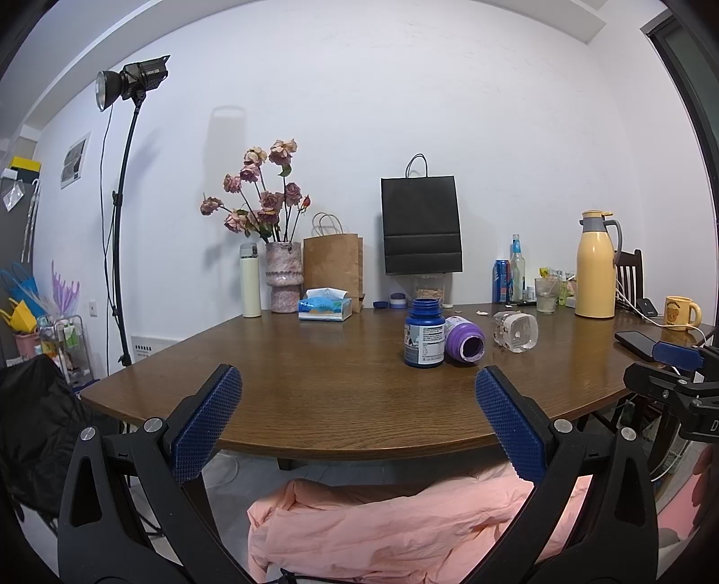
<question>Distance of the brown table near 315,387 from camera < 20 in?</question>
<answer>yes</answer>
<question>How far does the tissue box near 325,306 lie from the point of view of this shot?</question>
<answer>approx. 29.2 in</answer>
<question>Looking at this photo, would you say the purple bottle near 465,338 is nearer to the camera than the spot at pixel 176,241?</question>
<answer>yes</answer>
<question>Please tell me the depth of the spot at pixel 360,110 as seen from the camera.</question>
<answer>approx. 36.2 in</answer>
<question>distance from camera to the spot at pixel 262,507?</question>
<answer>approx. 8.9 in</answer>
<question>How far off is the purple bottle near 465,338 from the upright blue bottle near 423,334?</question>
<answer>approx. 2.4 in</answer>
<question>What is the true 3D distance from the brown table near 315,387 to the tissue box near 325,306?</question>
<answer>approx. 16.3 in</answer>
